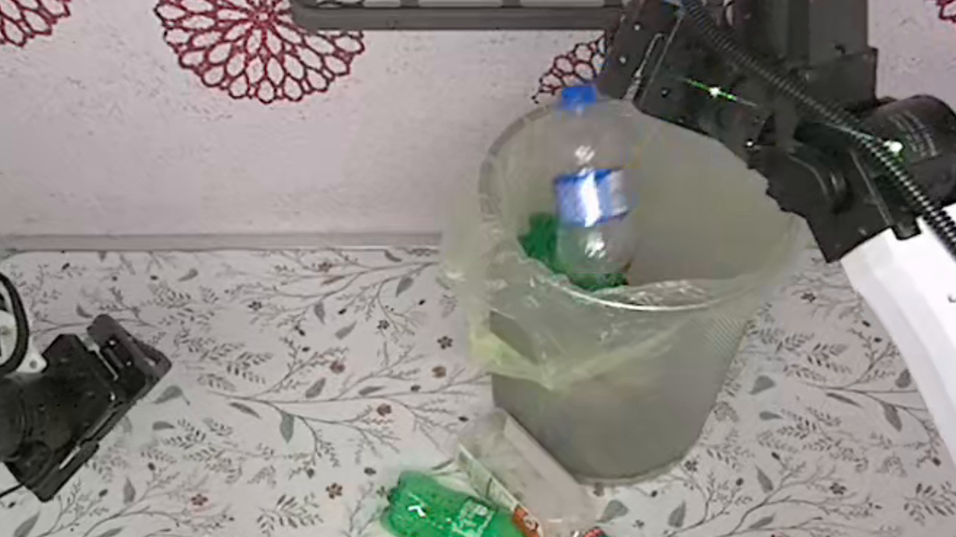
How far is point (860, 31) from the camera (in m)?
0.548
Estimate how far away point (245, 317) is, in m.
1.167
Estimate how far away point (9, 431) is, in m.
0.649
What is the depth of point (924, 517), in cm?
101.2
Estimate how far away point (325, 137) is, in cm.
116.8
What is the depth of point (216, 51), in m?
1.092
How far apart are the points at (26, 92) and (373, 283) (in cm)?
41.3
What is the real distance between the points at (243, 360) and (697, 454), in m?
0.471
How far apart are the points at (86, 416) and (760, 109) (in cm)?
48.5
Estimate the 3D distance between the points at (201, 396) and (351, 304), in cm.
19.4
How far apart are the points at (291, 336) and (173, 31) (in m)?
0.329
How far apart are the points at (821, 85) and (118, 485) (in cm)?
74.1
